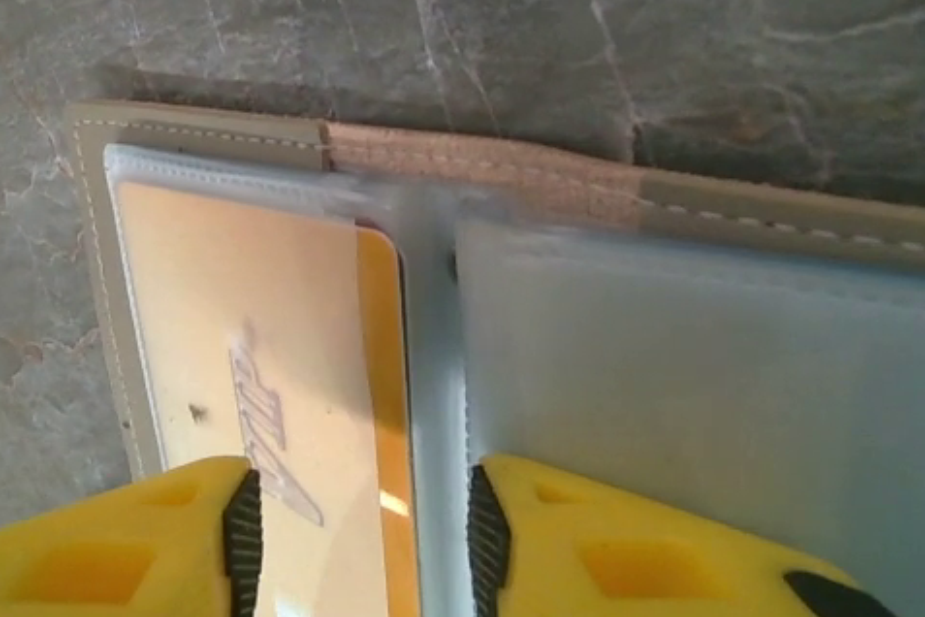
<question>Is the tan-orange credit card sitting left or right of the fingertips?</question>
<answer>left</answer>
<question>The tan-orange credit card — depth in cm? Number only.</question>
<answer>10.8</answer>
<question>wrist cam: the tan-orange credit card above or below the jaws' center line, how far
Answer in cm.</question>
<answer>up 0.9</answer>
